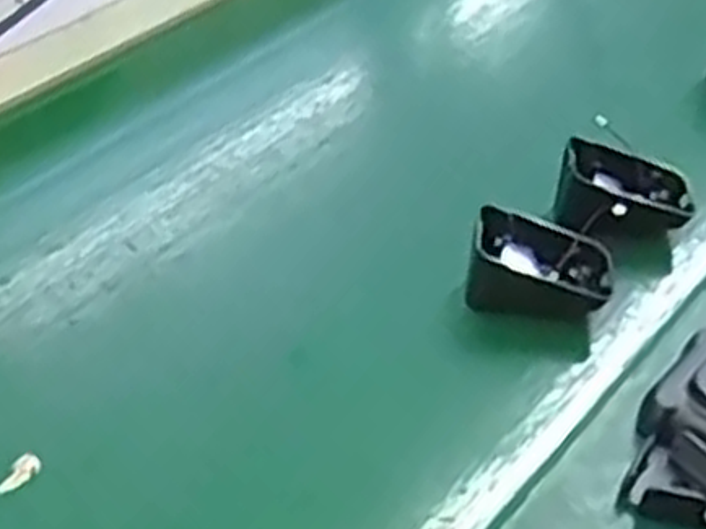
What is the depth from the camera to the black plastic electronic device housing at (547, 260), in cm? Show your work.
Opposite edges: (468, 265), (611, 264)
Physical span across the view ~ 7.1 cm
Span in the image = sqrt((611 - 468)**2 + (265 - 264)**2) = 143 px
Focal length ~ 1100 px
Depth = focal length * physical span / span in the image = 1100 * 7.1 / 143 = 54.6 cm
